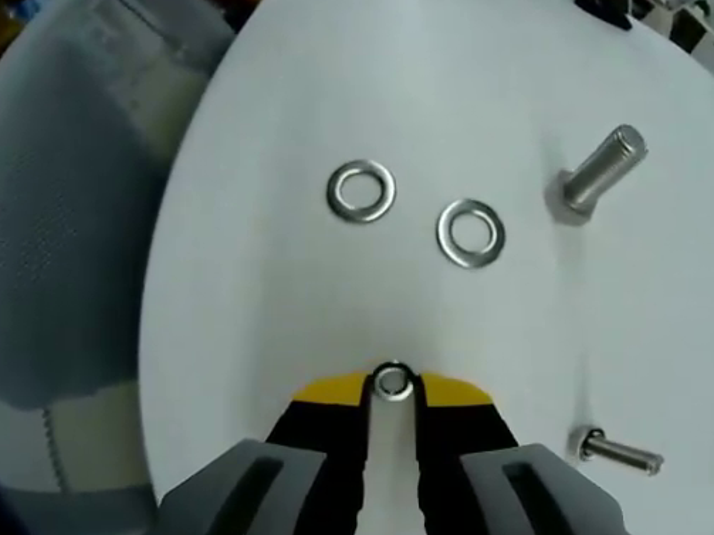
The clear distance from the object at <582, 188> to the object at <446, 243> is 3.6 centimetres.
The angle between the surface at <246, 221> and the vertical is 90 degrees.
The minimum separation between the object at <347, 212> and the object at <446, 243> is 2.4 centimetres.
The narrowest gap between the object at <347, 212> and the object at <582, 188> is 8.9 centimetres.
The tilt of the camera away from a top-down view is 15 degrees.
